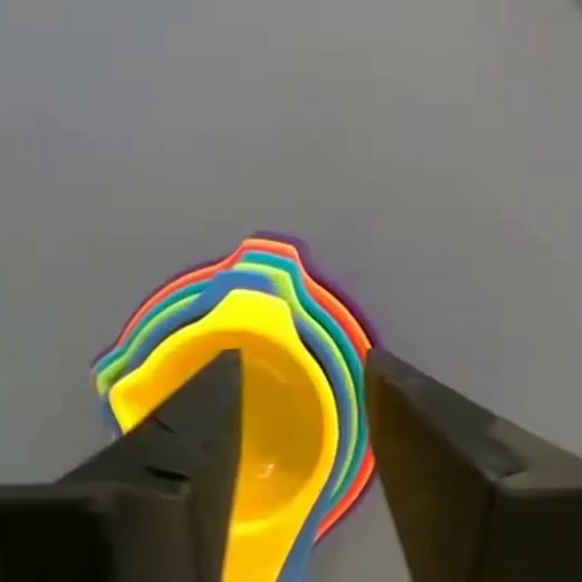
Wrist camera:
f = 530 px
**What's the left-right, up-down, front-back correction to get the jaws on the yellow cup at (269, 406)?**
0.3 inches left, then 1.1 inches down, then 1.4 inches forward

